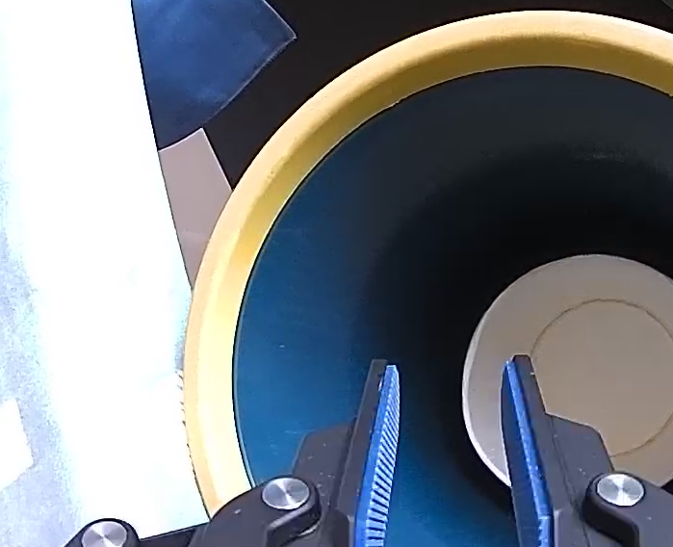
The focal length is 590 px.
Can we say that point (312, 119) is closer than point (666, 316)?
Yes

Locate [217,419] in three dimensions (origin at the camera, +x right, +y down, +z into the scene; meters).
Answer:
(-0.043, 0.051, 0.204)

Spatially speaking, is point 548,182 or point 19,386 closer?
point 19,386

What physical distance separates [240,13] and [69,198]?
0.298m

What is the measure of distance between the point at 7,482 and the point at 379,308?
0.585 ft

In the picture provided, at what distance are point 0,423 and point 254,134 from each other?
0.935 metres

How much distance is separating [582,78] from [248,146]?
3.164 feet

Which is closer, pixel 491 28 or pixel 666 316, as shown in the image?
pixel 491 28

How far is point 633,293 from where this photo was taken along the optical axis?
252 mm

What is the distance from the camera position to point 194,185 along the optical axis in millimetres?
1142

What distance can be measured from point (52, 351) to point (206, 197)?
3.153ft

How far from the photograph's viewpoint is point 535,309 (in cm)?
27.8

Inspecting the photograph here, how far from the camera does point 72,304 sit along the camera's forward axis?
19.6 cm

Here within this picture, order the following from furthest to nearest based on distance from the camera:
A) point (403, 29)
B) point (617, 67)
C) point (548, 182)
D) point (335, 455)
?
1. point (403, 29)
2. point (548, 182)
3. point (617, 67)
4. point (335, 455)

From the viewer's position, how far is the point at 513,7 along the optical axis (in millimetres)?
834

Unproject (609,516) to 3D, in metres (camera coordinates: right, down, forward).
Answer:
(0.034, 0.033, 0.067)

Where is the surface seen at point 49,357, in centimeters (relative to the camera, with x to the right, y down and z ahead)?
(-10.1, 3.0, 19.0)

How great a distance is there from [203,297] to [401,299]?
94 mm

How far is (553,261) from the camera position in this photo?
0.274 meters

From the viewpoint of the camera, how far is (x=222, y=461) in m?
0.199

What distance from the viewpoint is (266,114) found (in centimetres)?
108.0

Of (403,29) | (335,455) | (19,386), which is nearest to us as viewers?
(335,455)

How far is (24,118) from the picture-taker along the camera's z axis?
0.741ft
